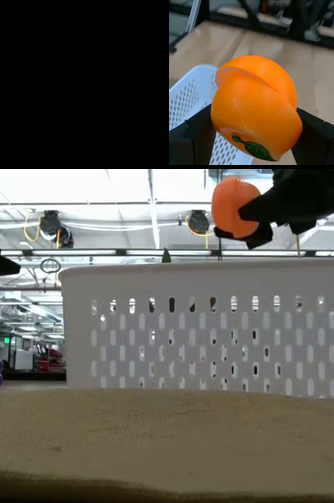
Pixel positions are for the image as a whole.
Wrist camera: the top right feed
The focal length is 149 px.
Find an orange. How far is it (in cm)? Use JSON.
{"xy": [256, 106], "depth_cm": 6.9}
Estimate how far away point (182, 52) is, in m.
0.421
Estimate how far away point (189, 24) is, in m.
0.507
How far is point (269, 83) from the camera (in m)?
0.074
